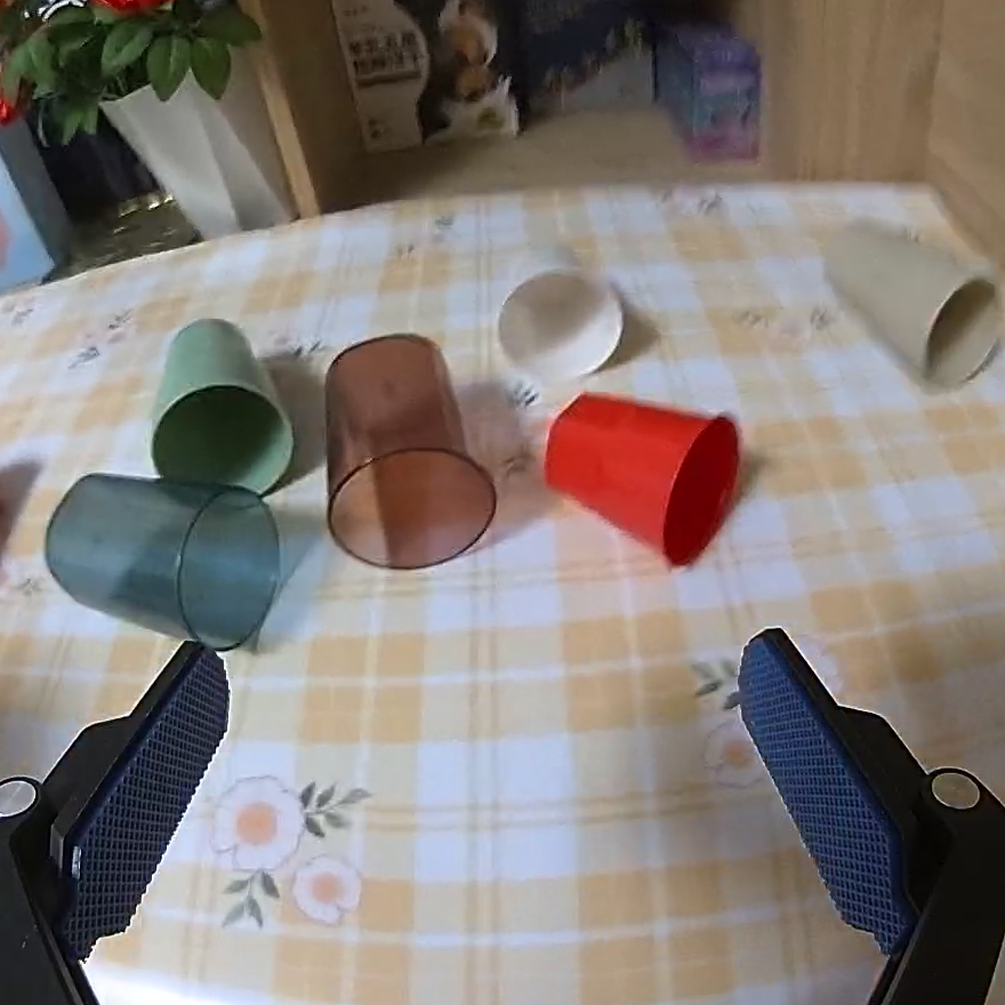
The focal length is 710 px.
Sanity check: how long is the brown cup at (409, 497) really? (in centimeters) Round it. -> 11 centimeters
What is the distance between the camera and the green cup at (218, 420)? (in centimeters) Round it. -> 36 centimeters
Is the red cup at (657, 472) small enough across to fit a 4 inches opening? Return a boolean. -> true
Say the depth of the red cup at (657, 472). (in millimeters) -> 256 millimeters
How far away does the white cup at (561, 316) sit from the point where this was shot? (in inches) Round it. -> 15 inches
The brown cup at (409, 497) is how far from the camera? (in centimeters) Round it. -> 28 centimeters
